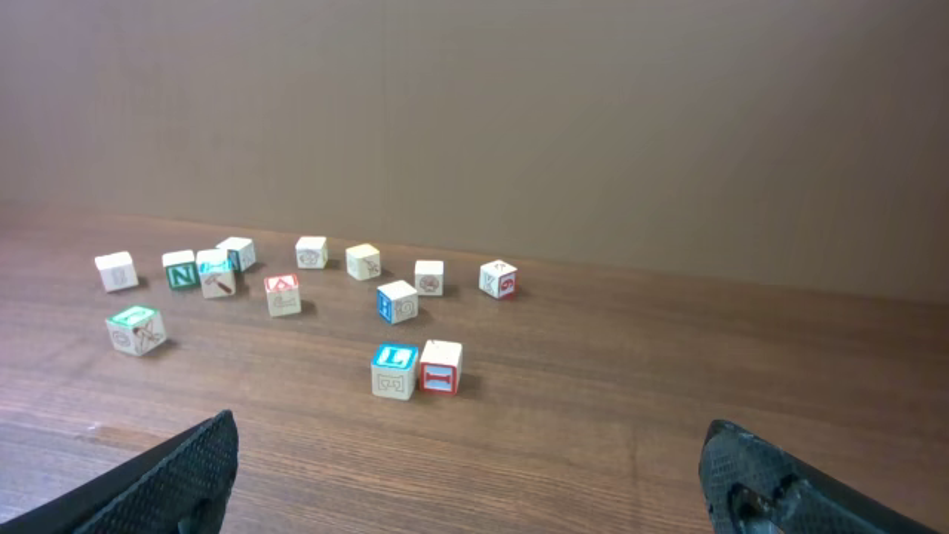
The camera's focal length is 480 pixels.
Keeping the blue-lettered cube near [396, 356] where it is, which way must the green-faced cube near [180, 264] be moved to reach it, right or left? Answer in JSON. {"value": "right"}
Which way must the green-faced cube near [180, 264] move to reach the red-faced cube near [439, 373], left or right? Answer in JSON. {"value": "right"}
What vertical direction in the picture is the green-faced cube near [180, 264] from the blue-lettered cube near [396, 356], up or down? Answer in JSON. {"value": "up"}
Picture-wise, is the red-faced cube near [439, 373] up or down from the green-faced cube near [180, 264]? Answer in JSON. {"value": "down"}
Does the red-faced cube near [439, 373] have a width smaller than 0.06 meters? Answer in JSON. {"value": true}
Is the blue-lettered cube near [396, 356] too big across to fit between gripper fingers set to 0.06 meters? Answer in JSON. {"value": false}
